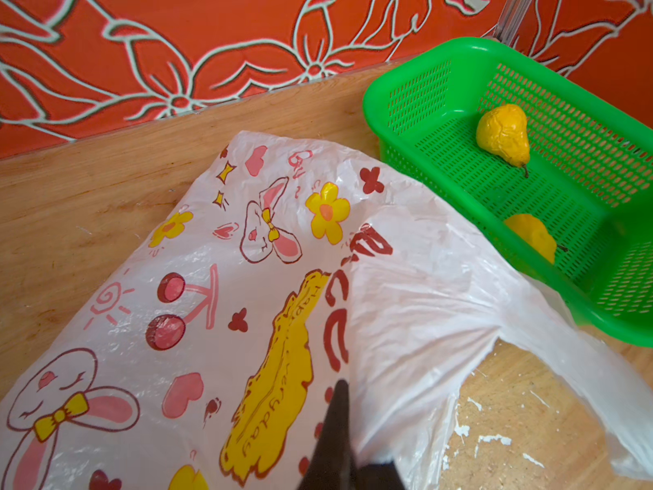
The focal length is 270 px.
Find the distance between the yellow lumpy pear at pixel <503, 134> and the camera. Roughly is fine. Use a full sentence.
The range from the camera to the yellow lumpy pear at pixel <503, 134> is 14 inches.
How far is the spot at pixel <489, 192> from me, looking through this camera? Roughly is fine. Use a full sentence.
The image puts the spot at pixel <489, 192> at a depth of 14 inches.
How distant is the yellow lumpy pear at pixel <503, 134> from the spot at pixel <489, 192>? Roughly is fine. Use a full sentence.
Between the spot at pixel <489, 192> and the yellow lumpy pear at pixel <503, 134>, the distance is 3 inches.
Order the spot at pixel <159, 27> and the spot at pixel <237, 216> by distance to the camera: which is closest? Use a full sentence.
Comparing the spot at pixel <159, 27> with the spot at pixel <237, 216>, the nearer to the camera is the spot at pixel <237, 216>.
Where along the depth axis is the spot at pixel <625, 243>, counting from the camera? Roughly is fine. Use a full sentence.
The z-distance from the camera to the spot at pixel <625, 243> is 13 inches.
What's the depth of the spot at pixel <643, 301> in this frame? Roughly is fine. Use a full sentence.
The estimated depth of the spot at pixel <643, 301> from the camera is 9 inches.
